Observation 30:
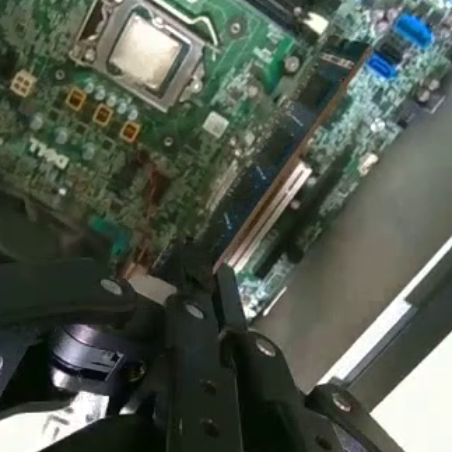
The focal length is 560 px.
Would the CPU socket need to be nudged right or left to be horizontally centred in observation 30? Right.
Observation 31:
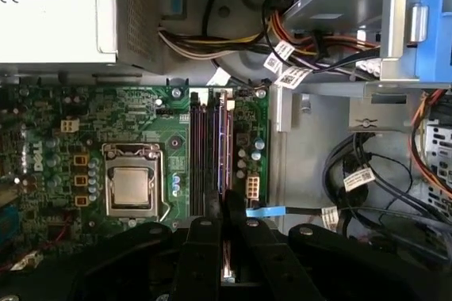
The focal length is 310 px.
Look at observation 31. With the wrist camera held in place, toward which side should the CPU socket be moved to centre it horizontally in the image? Right.
